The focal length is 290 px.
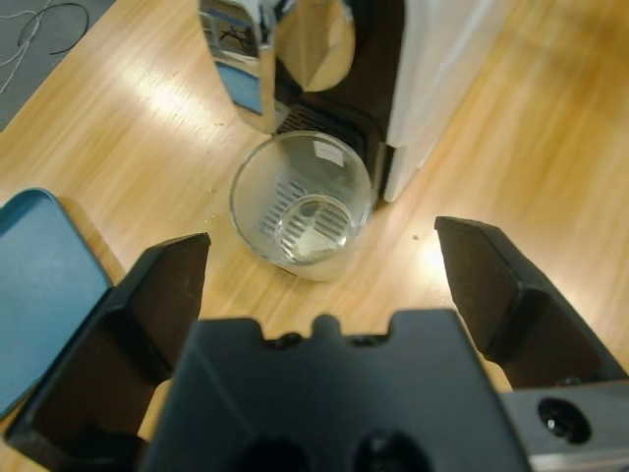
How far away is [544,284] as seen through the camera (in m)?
0.07

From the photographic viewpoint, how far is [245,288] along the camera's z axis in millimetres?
249

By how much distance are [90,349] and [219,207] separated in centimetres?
21.7

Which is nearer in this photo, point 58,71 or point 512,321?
point 512,321

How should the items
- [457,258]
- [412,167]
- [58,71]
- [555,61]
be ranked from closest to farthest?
1. [457,258]
2. [412,167]
3. [555,61]
4. [58,71]

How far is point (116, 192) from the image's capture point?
282mm

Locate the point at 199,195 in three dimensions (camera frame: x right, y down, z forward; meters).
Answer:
(-0.114, -0.056, 0.273)

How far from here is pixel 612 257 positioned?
22.6 cm

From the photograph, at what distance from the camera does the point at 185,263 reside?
103mm

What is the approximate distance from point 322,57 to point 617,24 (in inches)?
15.20

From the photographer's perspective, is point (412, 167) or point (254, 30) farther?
point (412, 167)

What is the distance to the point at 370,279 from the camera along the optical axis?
0.790 ft

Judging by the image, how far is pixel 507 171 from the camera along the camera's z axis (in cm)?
25.0

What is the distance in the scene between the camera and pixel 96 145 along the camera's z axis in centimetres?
29.7

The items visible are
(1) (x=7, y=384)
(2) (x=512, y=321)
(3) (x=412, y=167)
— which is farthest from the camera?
(1) (x=7, y=384)

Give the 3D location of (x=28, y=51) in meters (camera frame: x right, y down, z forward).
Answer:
(-1.509, -1.047, 1.411)

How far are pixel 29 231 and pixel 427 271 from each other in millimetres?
376

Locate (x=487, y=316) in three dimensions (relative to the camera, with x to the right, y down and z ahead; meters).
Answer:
(0.050, 0.018, 0.087)

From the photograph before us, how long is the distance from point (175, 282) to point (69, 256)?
0.26 m

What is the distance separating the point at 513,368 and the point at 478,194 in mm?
201

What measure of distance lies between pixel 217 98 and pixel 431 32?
0.853ft

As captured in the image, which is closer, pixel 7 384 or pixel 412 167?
pixel 412 167

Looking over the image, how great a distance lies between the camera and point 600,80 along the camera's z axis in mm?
261
